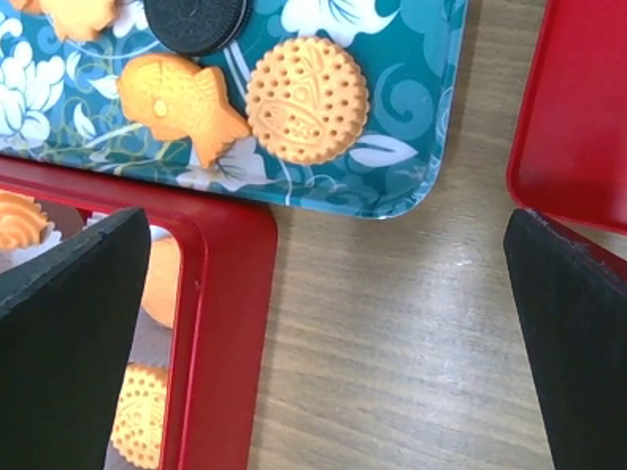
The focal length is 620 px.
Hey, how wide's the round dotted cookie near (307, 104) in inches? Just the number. 1.9
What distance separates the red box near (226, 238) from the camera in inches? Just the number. 8.7
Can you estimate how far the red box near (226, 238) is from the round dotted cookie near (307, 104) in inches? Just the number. 2.3
